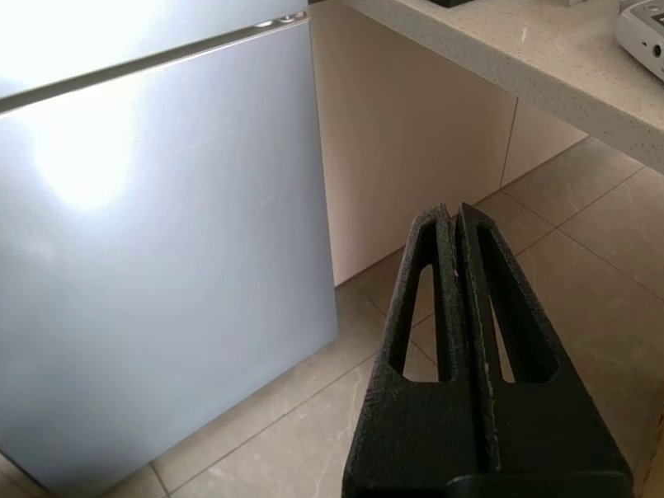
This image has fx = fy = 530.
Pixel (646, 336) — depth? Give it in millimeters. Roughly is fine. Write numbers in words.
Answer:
one thousand two hundred forty-five millimetres
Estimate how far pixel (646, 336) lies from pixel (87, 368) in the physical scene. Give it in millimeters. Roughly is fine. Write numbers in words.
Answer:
one thousand two hundred twenty-one millimetres
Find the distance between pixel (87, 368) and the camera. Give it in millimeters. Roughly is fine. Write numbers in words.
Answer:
eight hundred eighty-three millimetres
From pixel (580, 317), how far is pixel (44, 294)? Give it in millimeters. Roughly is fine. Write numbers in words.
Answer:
one thousand one hundred fifty-seven millimetres
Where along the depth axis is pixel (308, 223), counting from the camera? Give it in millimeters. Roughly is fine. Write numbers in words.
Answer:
nine hundred seventy-eight millimetres
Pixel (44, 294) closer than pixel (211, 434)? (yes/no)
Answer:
yes
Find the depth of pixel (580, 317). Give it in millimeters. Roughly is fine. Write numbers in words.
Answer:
one thousand three hundred two millimetres
